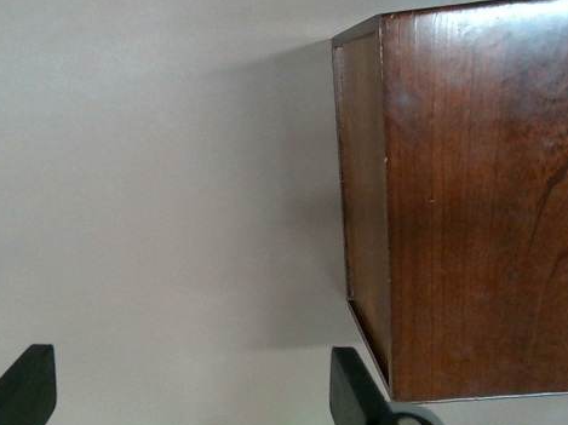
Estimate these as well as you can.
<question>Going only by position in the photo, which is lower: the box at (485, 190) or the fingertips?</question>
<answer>the fingertips</answer>
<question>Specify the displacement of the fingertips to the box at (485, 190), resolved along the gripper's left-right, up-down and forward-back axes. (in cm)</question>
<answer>22.5 to the right / 4.6 up / 22.3 forward</answer>
